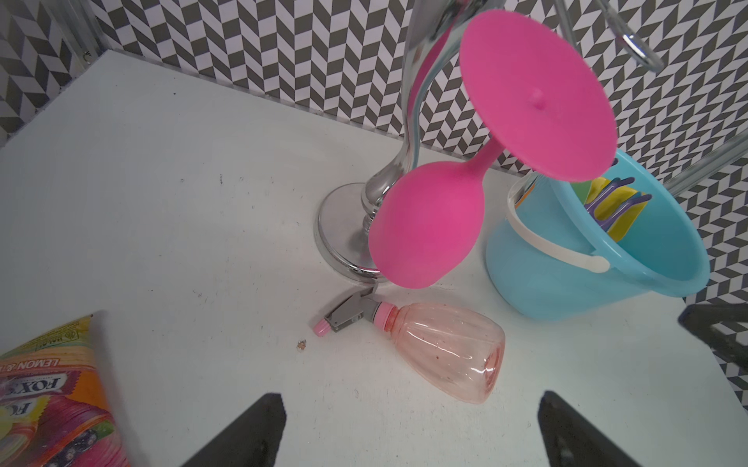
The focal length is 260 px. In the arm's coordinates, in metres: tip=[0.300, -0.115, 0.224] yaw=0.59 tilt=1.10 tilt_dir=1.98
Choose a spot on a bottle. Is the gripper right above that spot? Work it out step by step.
Bottle: at (450, 343)
Going straight down, the gripper lands at: (317, 418)
Error right in the picture ≈ 0.115 m
Error up in the picture ≈ 0.060 m
Picture right, in the arm's axes = (cos(yaw), sin(yaw)) = (cos(0.59), sin(0.59)) = (0.831, 0.556)
Picture up, in the arm's axes = (-sin(yaw), cos(yaw)) = (-0.556, 0.831)
Move = error right * picture right + error up * picture up = 0.115 * (0.831, 0.556) + 0.060 * (-0.556, 0.831) = (0.062, 0.114) m
Target = tip + move = (0.300, -0.115) + (0.062, 0.114) = (0.362, -0.001) m
Distance to move = sqrt(0.062^2 + 0.114^2) = 0.130 m
Lined up (within 0.02 m)? 0.130 >= 0.02, so no
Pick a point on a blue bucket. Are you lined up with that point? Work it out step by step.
Blue bucket: at (559, 268)
Going straight down, the gripper lands at: (317, 418)
Error right in the picture ≈ 0.235 m
Error up in the picture ≈ 0.135 m
Picture right, in the arm's axes = (cos(yaw), sin(yaw)) = (cos(0.59), sin(0.59)) = (0.831, 0.556)
Picture up, in the arm's axes = (-sin(yaw), cos(yaw)) = (-0.556, 0.831)
Move = error right * picture right + error up * picture up = 0.235 * (0.831, 0.556) + 0.135 * (-0.556, 0.831) = (0.120, 0.243) m
Target = tip + move = (0.300, -0.115) + (0.120, 0.243) = (0.420, 0.128) m
Distance to move = sqrt(0.120^2 + 0.243^2) = 0.271 m
Lined up (within 0.02 m)? 0.271 >= 0.02, so no
